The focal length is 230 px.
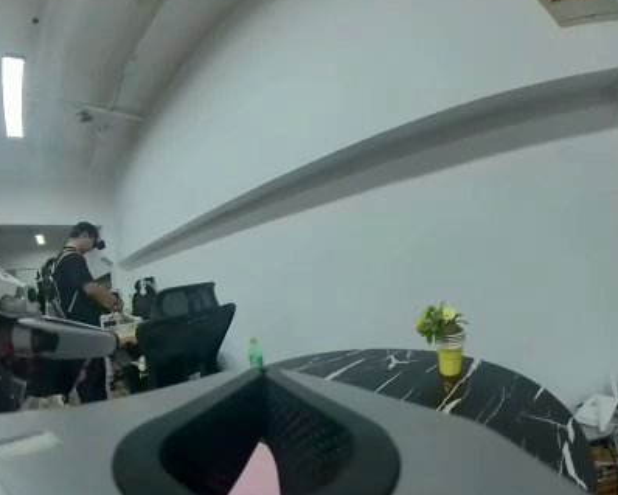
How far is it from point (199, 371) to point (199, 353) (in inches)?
4.68

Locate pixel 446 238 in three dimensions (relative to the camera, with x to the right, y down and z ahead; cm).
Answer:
(53.7, -3.8, 87.3)

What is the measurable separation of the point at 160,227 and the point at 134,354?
1.22m

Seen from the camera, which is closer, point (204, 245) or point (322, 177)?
point (322, 177)

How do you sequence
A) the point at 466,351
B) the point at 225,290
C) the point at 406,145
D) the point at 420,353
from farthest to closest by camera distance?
the point at 225,290, the point at 406,145, the point at 466,351, the point at 420,353

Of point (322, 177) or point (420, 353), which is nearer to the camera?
point (420, 353)

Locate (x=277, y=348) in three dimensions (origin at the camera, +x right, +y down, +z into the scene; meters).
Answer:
(-0.179, 0.607, 1.321)

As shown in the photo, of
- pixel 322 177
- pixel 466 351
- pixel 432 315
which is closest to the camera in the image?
pixel 432 315

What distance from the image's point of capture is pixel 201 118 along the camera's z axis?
4.927 ft

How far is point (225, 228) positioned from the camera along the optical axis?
5.164ft

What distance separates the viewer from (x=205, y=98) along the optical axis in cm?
146.9

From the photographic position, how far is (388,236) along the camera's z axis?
99.6cm

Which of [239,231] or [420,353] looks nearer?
[420,353]

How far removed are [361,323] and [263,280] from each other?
0.63 meters

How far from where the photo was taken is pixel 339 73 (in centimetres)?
91.8

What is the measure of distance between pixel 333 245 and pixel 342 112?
0.60 m

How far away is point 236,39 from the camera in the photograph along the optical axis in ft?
4.22

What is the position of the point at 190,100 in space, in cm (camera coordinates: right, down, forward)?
(-94.0, -124.6, 159.9)

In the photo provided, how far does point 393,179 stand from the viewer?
38.54 inches

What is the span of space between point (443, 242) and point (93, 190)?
448.5cm

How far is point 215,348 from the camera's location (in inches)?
44.96

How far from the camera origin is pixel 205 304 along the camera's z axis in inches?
40.03

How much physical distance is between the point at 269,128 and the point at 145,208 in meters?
1.82
